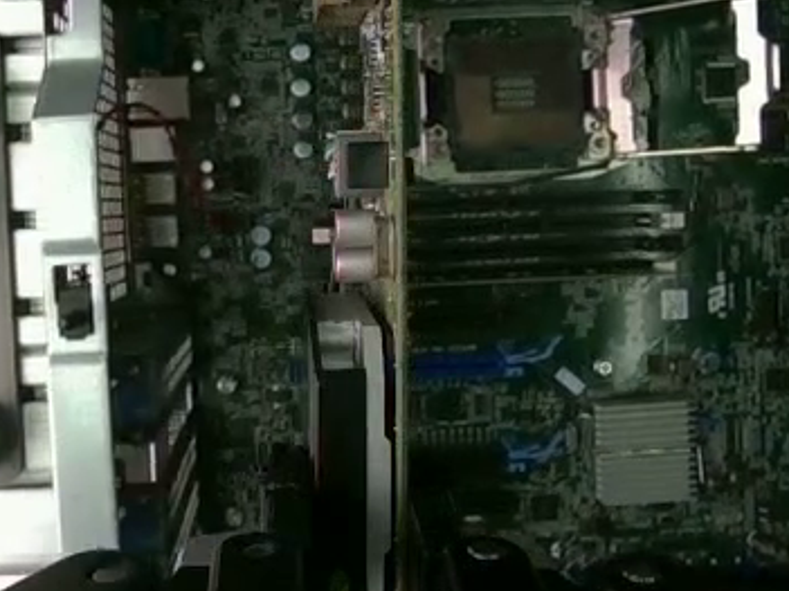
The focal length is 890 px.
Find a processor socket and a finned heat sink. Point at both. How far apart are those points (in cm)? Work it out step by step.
Processor socket: at (515, 86), depth ≈ 38.2 cm
Finned heat sink: at (639, 448), depth ≈ 38.4 cm
Offset across the image ≈ 16.6 cm
Depth offset = 38.4 − 38.2 = 0.2 cm
Straight-line distance = √(offset across the image² + depth offset²) = √(16.6² + 0.2²) = 16.6 cm
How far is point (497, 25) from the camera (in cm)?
38.2
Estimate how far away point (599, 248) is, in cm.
38.3
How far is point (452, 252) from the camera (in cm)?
38.4
